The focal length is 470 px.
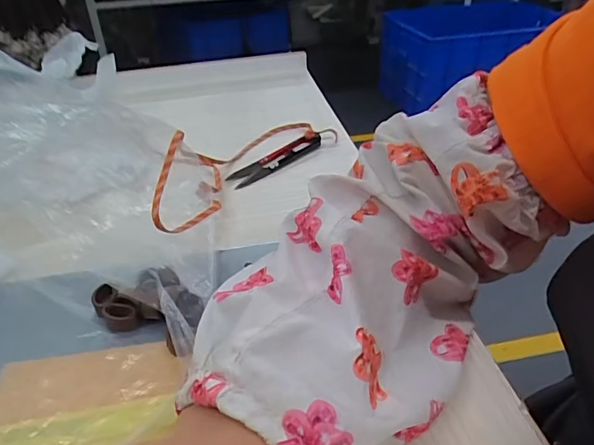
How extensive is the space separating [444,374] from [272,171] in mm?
244

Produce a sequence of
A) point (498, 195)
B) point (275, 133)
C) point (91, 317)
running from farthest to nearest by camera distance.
point (275, 133)
point (91, 317)
point (498, 195)

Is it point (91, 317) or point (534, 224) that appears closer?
point (534, 224)

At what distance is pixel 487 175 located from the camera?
21.8 centimetres

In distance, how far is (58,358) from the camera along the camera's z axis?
0.852 feet

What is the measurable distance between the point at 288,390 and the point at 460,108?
0.160m

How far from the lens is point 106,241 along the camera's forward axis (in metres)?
0.340

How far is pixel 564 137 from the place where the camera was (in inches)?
8.18

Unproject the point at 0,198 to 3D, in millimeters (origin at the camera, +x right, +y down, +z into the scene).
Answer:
(-226, -18, 357)

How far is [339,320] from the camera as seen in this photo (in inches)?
7.78

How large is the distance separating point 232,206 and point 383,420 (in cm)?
23.9

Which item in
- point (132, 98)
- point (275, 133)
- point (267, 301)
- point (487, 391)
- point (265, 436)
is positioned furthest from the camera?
point (132, 98)

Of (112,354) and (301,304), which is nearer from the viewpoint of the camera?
(301,304)

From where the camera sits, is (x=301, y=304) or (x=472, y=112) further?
(x=472, y=112)

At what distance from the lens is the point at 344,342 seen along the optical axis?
0.189 meters

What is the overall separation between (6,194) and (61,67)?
0.227m

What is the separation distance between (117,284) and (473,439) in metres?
0.215

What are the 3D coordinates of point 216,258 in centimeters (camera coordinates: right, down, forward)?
(-5.6, 2.5, 33.0)

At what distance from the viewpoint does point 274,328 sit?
7.26 inches

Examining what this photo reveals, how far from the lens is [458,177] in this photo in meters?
0.224

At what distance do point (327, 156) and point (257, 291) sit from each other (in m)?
0.267

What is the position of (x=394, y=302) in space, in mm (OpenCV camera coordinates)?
(47, 39, 227)

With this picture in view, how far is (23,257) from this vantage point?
1.113 ft
